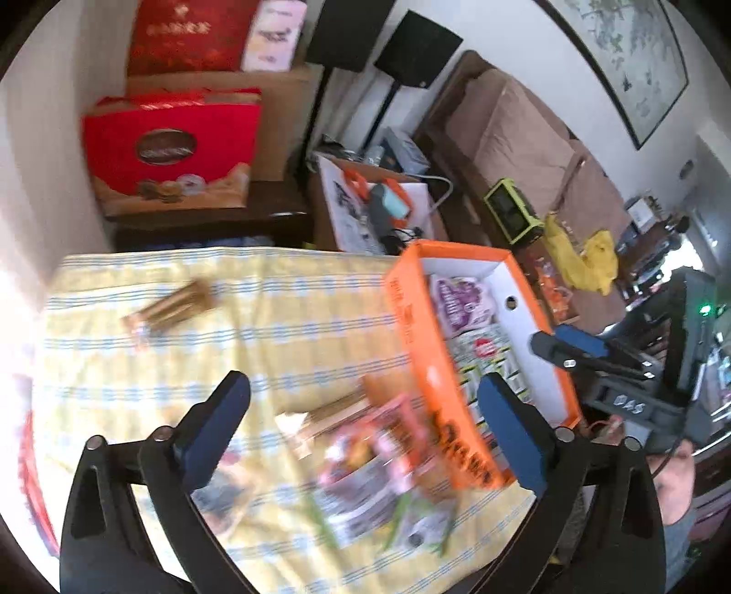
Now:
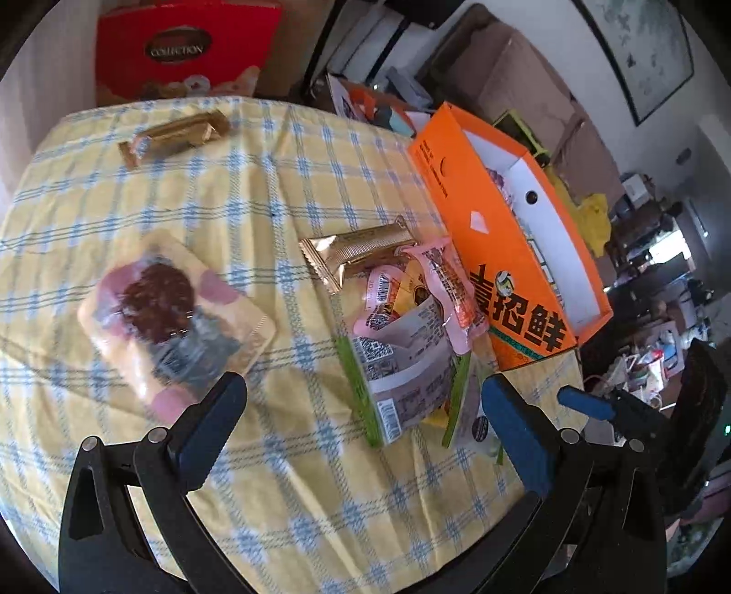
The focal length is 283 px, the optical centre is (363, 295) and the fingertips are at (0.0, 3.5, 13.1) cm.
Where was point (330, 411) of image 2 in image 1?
[303, 528]
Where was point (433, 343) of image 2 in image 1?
[376, 491]
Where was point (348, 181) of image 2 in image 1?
[321, 341]
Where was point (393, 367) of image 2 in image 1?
[343, 509]
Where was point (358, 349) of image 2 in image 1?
[319, 499]
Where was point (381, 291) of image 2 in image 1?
[341, 450]
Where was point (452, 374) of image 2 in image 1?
[394, 506]
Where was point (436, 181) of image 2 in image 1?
[404, 324]
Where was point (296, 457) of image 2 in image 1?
[282, 553]
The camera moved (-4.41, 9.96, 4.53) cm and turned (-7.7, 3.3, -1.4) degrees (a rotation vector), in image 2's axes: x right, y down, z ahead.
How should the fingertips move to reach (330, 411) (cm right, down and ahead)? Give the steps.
In image 1: (303, 528)
Lens distortion: too large to triangulate
Depth by eye: about 13.7 cm
Right of the camera: about -1.7 cm
Down from the camera: about 6.0 cm
Offset = (right, down, depth) - fingertips = (-1.7, 6.0, 13.7) - (0.0, 3.5, 13.1) = (-1.7, 2.5, 0.6) cm
Would the fingertips close on that exact spot? no
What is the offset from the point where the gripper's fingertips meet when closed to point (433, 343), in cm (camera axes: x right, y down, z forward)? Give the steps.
In image 1: (376, 491)
Lens distortion: too large to triangulate
Depth by eye: about 15.3 cm
Right of the camera: about 3.9 cm
Down from the camera: about 2.7 cm
Offset = (right, down, depth) - fingertips = (3.9, 2.7, 15.3) - (0.0, 3.5, 13.1) = (3.9, -0.8, 2.2) cm
Would the fingertips close on that exact spot? no
